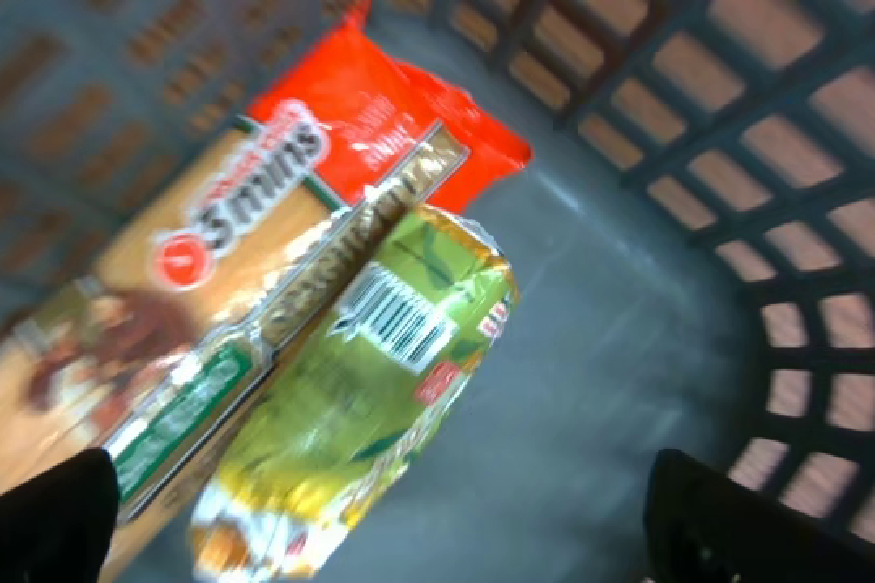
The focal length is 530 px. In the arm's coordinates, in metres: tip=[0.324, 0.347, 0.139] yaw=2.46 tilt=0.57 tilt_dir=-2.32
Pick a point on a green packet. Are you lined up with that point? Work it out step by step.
Green packet: at (336, 431)
Spot straight below the gripper: (359, 428)
Error right in the image ~ -0.007 m
Error up in the image ~ -0.001 m
Image right, in the arm's axes = (cos(yaw), sin(yaw)) = (cos(2.46), sin(2.46)) = (-0.777, 0.630)
Image up, in the arm's axes = (-sin(yaw), cos(yaw)) = (-0.630, -0.777)
Move = error right * image right + error up * image up = -0.007 * (-0.777, 0.630) + (-0.001) * (-0.630, -0.777) = (0.006, -0.004) m
Target = tip + move = (0.324, 0.347) + (0.006, -0.004) = (0.330, 0.343) m
Length of the move = sqrt(0.006**2 + (-0.004)**2) = 0.007 m
Lined up (within 0.02 m)? 0.007 < 0.02, so yes
